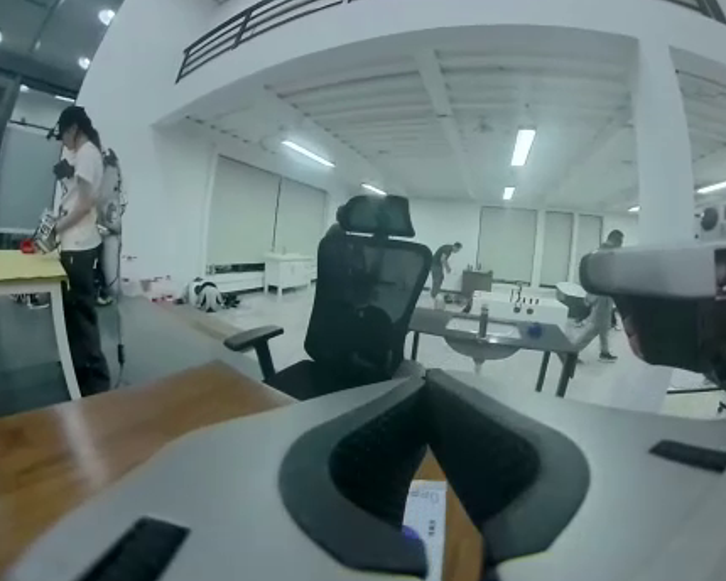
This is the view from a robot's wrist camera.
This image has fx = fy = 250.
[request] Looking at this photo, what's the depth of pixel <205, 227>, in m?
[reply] I'd estimate 3.917 meters.
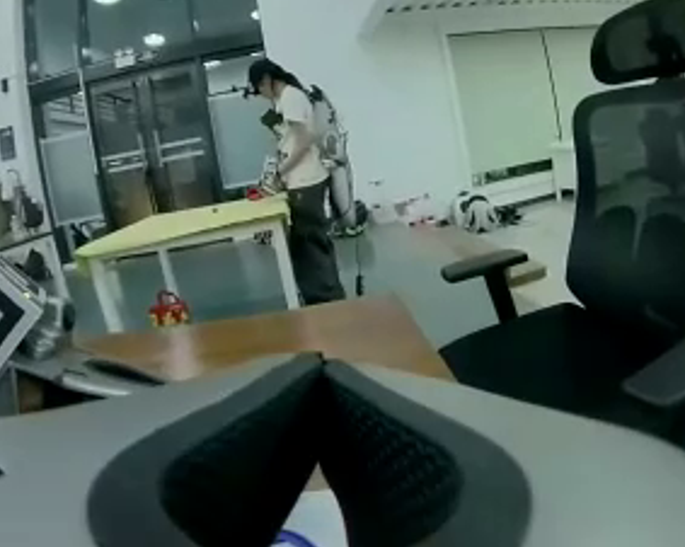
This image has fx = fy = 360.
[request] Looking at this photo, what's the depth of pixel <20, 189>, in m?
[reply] I'd estimate 3.681 meters.
